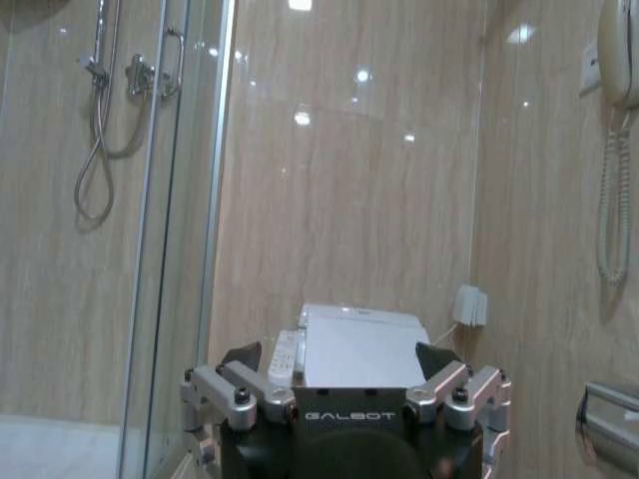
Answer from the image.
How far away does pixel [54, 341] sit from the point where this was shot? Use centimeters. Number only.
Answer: 125.7
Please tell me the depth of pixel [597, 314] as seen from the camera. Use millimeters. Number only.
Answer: 773
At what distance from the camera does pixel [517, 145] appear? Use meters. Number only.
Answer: 1.134
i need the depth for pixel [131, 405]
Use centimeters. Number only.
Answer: 86.6
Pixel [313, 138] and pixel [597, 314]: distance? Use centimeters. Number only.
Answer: 102.5
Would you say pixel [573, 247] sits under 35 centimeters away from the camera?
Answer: no
